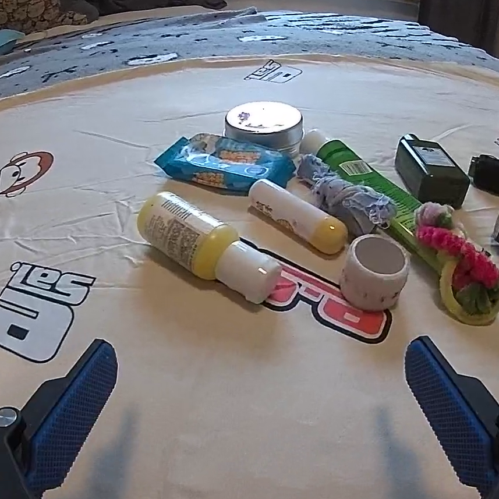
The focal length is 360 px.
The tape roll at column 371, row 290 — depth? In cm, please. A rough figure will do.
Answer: 17 cm
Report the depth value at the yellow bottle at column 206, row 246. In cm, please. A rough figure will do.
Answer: 18 cm
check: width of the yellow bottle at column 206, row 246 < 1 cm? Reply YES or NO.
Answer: NO
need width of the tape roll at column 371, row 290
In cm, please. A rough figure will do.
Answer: 3 cm
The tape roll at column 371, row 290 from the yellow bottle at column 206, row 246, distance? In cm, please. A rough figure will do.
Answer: 8 cm
